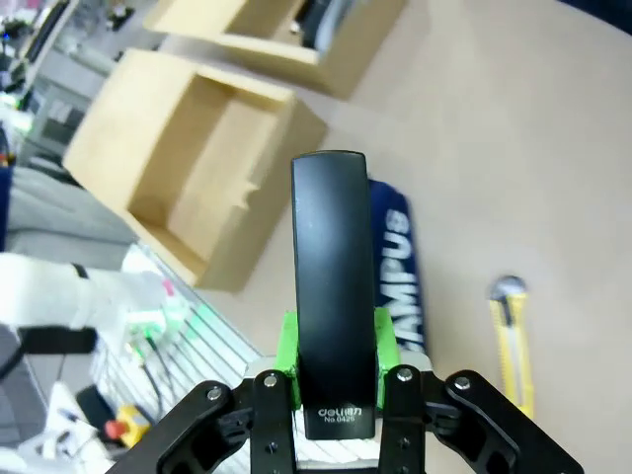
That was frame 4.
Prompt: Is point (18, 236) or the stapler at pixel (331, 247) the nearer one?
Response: The stapler at pixel (331, 247)

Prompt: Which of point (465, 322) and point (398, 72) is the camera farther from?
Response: Point (398, 72)

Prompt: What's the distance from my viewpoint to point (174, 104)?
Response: Roughly 445 mm

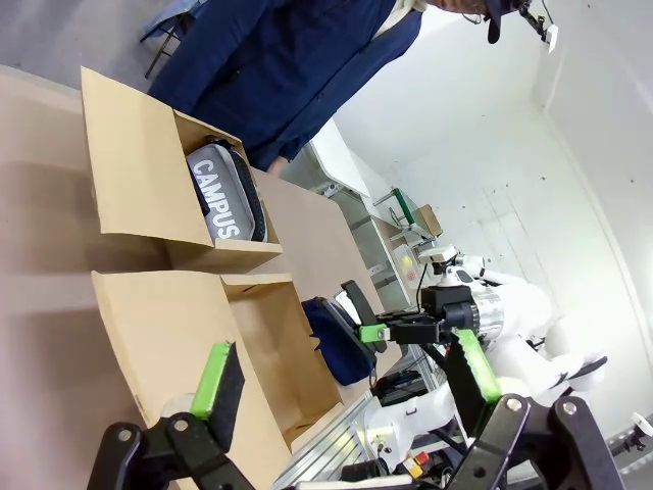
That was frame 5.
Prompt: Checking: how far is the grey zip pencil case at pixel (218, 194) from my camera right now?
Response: Roughly 583 mm

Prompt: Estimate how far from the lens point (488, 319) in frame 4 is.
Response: Roughly 322 mm

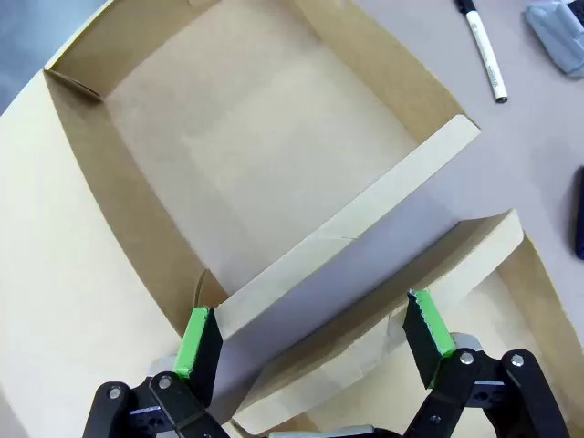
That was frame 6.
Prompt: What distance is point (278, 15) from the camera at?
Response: Roughly 250 mm

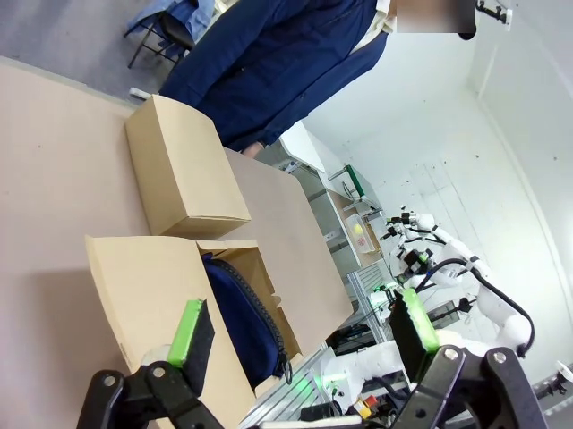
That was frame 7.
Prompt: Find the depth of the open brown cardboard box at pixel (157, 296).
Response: Roughly 324 mm

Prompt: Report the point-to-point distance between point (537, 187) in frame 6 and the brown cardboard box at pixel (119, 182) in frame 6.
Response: Roughly 321 mm

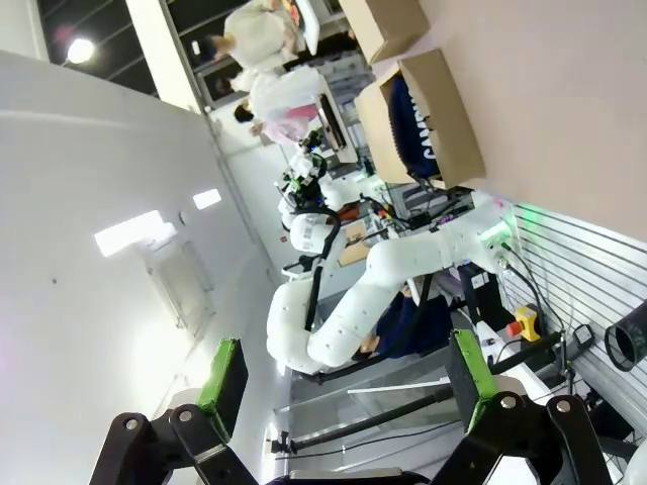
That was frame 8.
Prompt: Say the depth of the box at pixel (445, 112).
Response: Roughly 586 mm

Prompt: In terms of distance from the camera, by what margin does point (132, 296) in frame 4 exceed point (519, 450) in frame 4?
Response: Roughly 560 mm

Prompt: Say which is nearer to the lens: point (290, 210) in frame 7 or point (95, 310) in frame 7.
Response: Point (95, 310) in frame 7

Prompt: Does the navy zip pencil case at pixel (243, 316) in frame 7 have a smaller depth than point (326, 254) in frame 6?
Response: No

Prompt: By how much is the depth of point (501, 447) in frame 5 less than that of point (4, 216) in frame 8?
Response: 1275 mm

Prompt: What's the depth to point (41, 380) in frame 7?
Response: Roughly 241 mm

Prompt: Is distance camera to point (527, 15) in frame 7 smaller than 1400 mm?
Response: No

